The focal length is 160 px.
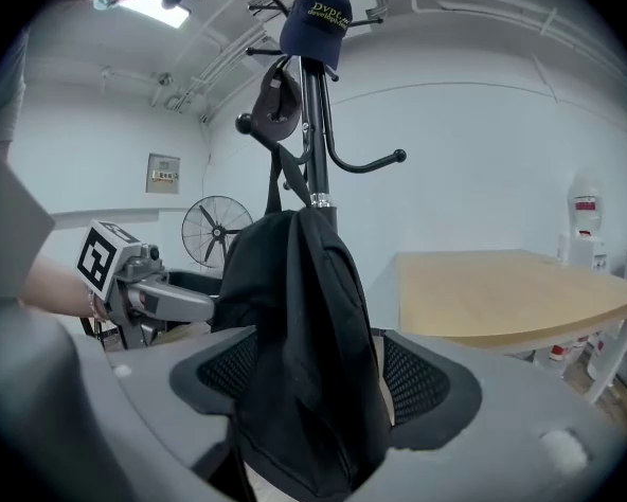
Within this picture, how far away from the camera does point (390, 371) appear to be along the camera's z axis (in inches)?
2.66

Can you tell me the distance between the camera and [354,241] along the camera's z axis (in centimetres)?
123.0

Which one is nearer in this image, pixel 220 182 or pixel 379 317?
pixel 379 317

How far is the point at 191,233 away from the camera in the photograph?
137.3 centimetres

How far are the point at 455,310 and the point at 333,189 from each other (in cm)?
117.8

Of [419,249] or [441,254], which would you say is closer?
[441,254]

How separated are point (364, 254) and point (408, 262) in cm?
42.1

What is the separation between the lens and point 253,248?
0.18 m

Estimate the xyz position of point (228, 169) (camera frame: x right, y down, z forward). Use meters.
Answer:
(-1.091, -1.037, 1.796)

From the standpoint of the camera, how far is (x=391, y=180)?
1044 mm

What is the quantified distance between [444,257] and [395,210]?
476 millimetres

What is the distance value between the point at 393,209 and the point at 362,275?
563mm

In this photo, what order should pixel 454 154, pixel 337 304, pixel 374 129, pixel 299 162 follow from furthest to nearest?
pixel 374 129 > pixel 454 154 > pixel 299 162 > pixel 337 304

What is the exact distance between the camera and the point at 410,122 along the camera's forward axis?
2.947ft

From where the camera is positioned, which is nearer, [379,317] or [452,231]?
[452,231]

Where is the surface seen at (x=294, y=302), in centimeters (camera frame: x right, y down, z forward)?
(-1.3, 3.6, 10.8)

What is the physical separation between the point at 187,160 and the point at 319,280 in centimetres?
275.2

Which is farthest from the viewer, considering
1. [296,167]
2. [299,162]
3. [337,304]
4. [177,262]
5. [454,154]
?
[177,262]

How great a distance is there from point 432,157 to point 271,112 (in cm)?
111.6

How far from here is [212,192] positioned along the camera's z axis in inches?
77.41

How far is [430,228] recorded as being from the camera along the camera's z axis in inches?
38.03

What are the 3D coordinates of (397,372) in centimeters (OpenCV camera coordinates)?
(4.1, 6.0, 6.1)

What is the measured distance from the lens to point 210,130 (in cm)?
191.7
